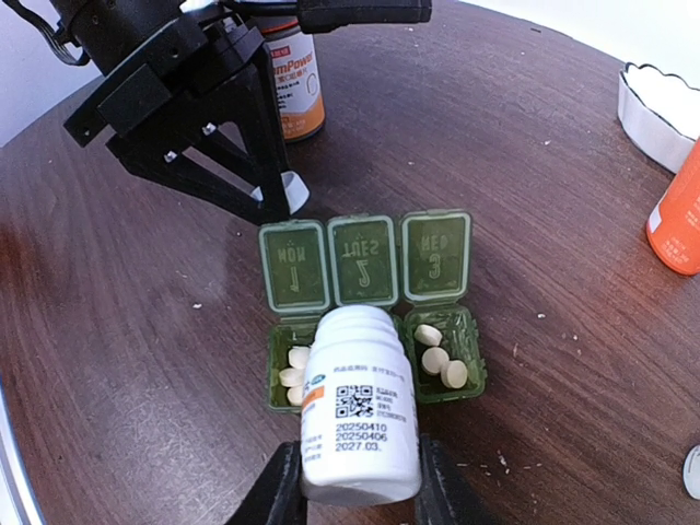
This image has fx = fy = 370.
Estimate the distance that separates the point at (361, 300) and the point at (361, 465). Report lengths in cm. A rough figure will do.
9 cm.
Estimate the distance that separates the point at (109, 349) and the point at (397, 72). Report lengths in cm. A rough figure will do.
33 cm.
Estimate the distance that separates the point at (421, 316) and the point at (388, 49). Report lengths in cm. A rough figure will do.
32 cm.
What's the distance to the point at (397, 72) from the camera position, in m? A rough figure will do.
0.32 m.
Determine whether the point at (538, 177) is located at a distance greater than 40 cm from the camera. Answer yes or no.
No.
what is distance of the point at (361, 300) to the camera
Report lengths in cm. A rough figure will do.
16 cm.
